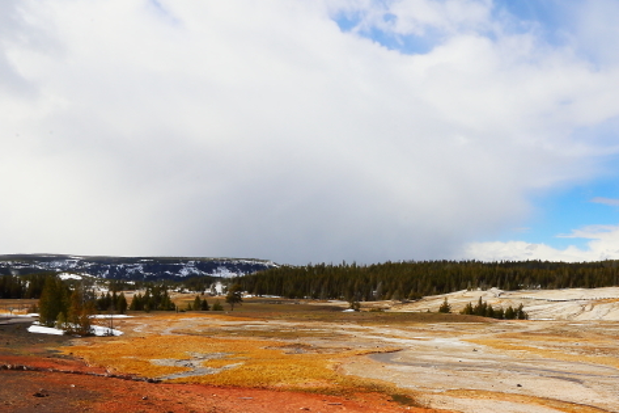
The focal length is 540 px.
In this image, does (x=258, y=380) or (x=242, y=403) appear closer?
(x=242, y=403)

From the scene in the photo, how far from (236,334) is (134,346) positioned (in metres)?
18.3

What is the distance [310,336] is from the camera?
70.0 meters

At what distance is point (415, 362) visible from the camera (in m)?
41.3

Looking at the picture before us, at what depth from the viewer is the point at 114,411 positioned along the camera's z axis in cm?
2095

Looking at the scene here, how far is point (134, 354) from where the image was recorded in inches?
1983

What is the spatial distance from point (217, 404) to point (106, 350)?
3295cm

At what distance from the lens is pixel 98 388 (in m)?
26.8

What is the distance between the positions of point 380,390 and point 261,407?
805 centimetres

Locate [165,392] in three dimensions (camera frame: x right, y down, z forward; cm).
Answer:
(-728, 981, 2748)

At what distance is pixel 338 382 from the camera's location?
31676mm

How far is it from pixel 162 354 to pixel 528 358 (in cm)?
3308

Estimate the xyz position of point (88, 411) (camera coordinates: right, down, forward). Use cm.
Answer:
(-831, 797, 2058)

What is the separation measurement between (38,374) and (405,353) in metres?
29.3

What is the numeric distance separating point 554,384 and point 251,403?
18328 millimetres

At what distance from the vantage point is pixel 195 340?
212ft

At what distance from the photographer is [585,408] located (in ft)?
77.7

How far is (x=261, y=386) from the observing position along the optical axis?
31918mm

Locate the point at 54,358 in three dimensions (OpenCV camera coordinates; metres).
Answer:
(-20.64, 13.02, 45.57)
